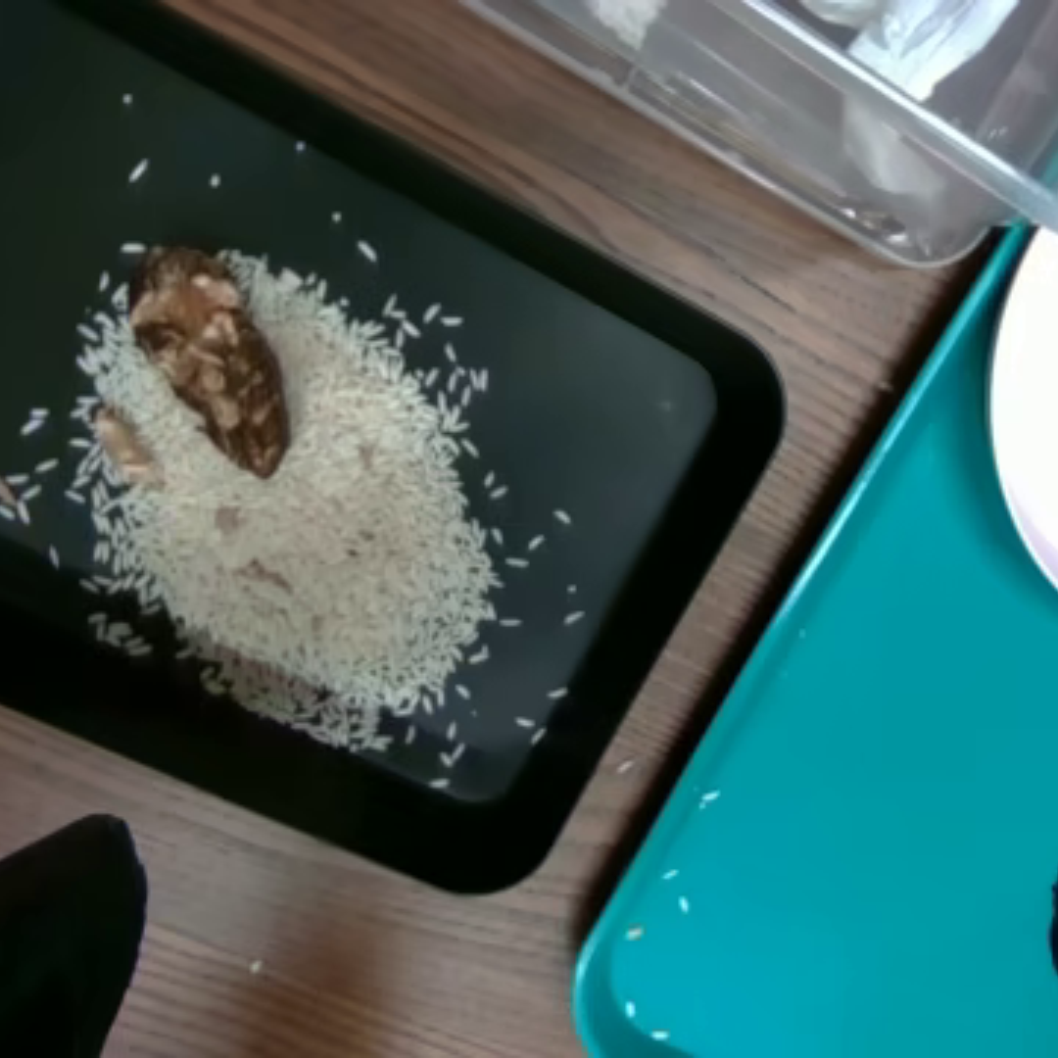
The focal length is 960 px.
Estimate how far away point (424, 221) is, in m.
0.28
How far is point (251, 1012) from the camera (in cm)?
33.0
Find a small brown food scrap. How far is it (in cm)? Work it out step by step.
Pixel: (198, 333)
Opposite edges: (154, 248), (272, 475)
Size in the image = √((272 − 154)² + (475 − 248)²) = 256 px
Actual size ≈ 7.0 cm
Distance from the camera = focal length × actual size ÷ size in the image = 960 × 7.0 ÷ 256 = 26.2 cm
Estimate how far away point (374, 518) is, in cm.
29.3
